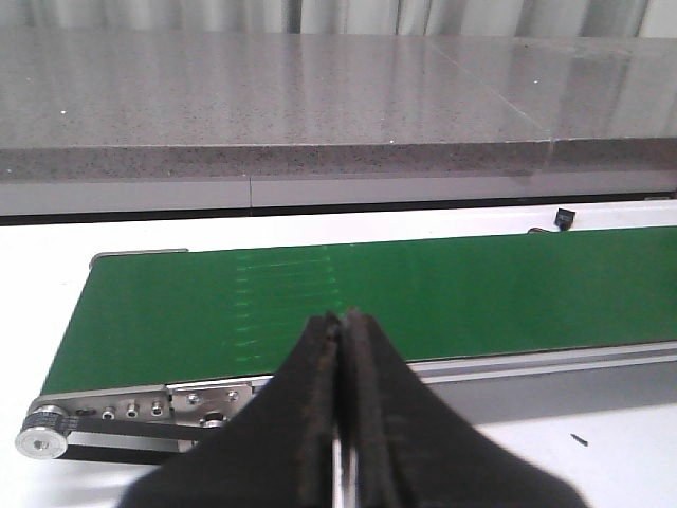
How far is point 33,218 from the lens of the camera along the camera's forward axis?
2.011 ft

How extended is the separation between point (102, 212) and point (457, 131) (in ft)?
1.47

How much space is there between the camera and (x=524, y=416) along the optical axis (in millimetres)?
408

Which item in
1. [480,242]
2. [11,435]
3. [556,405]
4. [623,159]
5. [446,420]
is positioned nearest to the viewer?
[446,420]

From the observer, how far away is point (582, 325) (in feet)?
1.29

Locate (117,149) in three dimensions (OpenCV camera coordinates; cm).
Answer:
(-24.3, -8.9, 57.4)

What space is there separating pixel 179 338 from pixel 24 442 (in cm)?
10.6

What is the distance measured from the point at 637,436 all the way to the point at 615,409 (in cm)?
2.6

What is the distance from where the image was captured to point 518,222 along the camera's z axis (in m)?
0.66

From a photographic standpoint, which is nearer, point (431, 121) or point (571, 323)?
point (571, 323)

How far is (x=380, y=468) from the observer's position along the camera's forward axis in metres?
0.07

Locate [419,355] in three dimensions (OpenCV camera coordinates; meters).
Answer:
(0.056, 0.086, 0.361)

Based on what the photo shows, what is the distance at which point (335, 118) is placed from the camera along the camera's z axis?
2.246ft

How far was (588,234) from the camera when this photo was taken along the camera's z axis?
50.9cm

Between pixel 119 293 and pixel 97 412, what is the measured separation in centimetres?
10.6

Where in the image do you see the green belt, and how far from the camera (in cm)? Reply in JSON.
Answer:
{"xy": [423, 295], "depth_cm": 41.7}

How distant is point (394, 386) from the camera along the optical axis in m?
0.08

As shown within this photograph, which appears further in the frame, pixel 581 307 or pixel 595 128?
pixel 595 128
